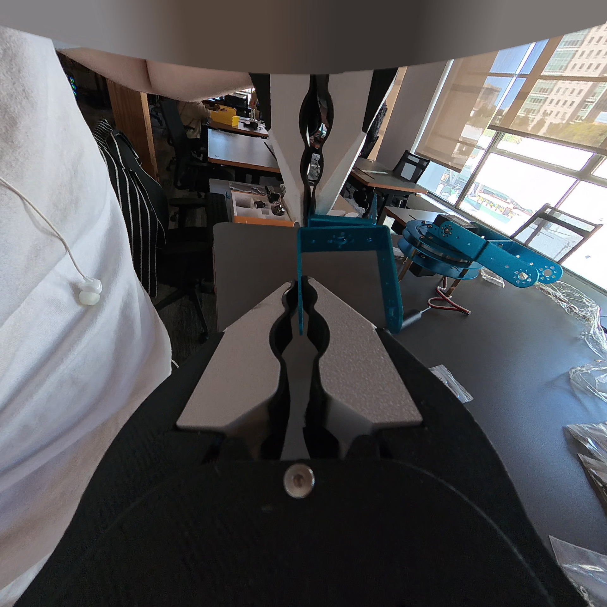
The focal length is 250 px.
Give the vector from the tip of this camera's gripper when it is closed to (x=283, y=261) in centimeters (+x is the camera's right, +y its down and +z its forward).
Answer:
(-2.8, -4.7, 21.6)

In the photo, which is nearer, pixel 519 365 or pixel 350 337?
pixel 350 337

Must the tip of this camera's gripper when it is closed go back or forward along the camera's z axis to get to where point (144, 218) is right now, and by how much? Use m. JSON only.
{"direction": "forward", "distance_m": 0.966}

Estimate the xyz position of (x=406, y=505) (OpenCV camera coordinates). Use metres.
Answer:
(0.019, 0.037, 0.047)

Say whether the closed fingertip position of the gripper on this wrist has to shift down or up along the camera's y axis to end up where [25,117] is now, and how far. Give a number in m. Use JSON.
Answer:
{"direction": "up", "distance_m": 0.091}

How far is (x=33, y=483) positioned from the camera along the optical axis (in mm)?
155

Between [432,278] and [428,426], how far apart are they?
16.05 inches

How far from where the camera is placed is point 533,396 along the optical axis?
0.875 ft

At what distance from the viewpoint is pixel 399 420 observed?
0.213 feet

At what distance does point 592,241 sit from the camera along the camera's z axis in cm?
265.2

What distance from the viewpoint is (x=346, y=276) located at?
1.219ft

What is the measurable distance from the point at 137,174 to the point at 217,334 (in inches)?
57.42

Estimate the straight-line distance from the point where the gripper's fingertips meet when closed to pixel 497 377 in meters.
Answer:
0.264

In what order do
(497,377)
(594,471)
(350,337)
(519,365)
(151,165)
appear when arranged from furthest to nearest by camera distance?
(151,165)
(519,365)
(497,377)
(594,471)
(350,337)

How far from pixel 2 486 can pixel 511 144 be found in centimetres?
479.4

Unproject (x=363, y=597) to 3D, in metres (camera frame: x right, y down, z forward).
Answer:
(0.009, 0.043, 0.037)

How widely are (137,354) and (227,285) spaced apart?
115mm

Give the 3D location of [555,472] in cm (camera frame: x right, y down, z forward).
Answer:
(20.5, 13.7, 20.7)

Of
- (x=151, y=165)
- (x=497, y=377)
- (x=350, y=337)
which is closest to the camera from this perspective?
(x=350, y=337)

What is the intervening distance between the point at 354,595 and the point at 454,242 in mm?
368

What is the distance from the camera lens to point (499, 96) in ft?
10.841

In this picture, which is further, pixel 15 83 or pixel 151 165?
pixel 151 165

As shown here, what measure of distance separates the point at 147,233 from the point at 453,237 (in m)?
1.244

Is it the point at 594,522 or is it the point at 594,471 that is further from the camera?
the point at 594,471

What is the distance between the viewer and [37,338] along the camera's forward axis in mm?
150

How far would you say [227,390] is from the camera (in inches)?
2.87

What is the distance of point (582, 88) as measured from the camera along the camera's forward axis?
264.9 centimetres
